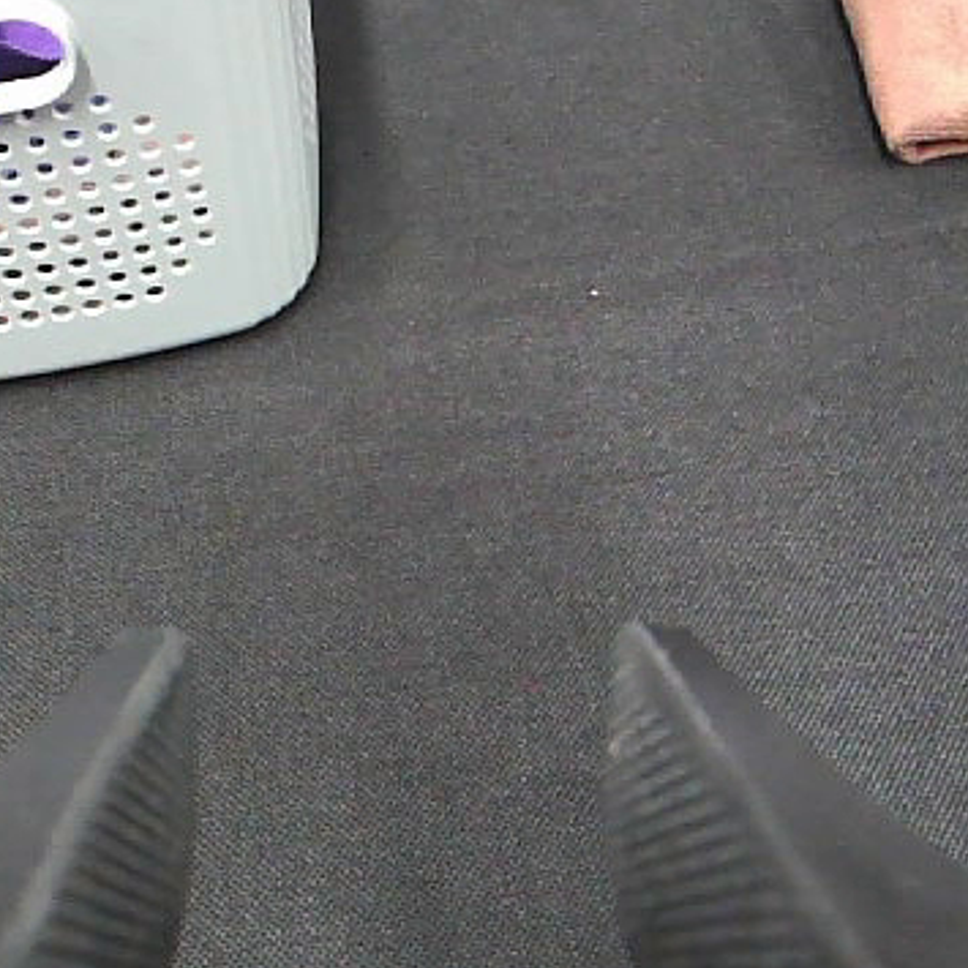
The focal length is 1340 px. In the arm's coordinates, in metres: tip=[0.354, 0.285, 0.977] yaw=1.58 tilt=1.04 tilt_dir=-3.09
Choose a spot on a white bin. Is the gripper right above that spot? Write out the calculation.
White bin: pixel (113, 205)
Where the gripper would land: below the picture
Offset right in the picture ≈ -0.092 m
Offset up in the picture ≈ 0.241 m
Picture right, in the arm's axes = (cos(yaw), sin(yaw)) = (cos(1.58), sin(1.58)) = (-0.009, 1.000)
Picture up, in the arm's axes = (-sin(yaw), cos(yaw)) = (-1.000, -0.009)
Move = offset right · picture right + offset up · picture up = -0.092 · (-0.009, 1.000) + 0.241 · (-1.000, -0.009) = (-0.240, -0.094) m
Target = tip + move = (0.354, 0.285) + (-0.240, -0.094) = (0.114, 0.191) m
Length of the move = √((-0.240)² + (-0.094)²) = 0.258 m
Lined up (within 0.02 m)? 0.258 ≥ 0.02, so no
